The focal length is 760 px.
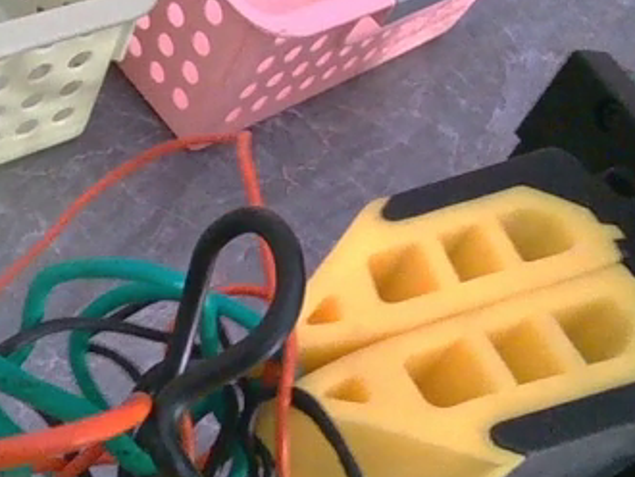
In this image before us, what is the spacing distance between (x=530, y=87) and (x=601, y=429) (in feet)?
1.15

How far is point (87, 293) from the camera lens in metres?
0.26

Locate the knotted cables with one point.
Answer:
[135,410]

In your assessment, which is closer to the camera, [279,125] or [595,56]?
[595,56]

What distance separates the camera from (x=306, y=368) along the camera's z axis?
11.9 centimetres

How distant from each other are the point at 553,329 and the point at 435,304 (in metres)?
0.02

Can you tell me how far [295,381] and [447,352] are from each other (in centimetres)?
2.5

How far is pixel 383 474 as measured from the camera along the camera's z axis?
0.12 metres

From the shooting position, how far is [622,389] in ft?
0.38

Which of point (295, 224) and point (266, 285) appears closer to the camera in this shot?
point (266, 285)

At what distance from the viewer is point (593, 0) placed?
0.52m

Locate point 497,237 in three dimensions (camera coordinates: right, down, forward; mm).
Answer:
(30, 0, 132)

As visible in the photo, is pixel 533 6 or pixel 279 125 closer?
pixel 279 125

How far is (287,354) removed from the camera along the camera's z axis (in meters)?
0.12

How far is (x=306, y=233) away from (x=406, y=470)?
8.10 inches

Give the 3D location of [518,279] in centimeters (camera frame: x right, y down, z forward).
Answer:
(3.2, 0.7, 12.7)

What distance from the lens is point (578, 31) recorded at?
0.49 meters

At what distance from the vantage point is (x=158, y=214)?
28.9cm
